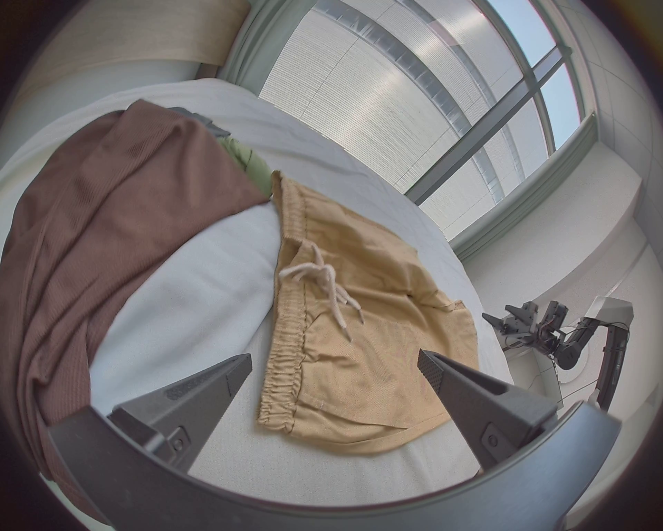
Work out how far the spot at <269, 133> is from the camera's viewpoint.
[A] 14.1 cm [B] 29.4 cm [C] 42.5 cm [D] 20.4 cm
C
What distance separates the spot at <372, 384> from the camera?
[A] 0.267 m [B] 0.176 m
B
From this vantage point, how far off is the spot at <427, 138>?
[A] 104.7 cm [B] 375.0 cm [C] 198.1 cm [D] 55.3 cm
A
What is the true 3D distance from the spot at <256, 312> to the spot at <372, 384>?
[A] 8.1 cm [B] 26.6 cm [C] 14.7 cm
C
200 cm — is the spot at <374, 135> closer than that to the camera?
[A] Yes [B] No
A
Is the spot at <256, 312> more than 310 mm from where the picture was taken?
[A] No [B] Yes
A
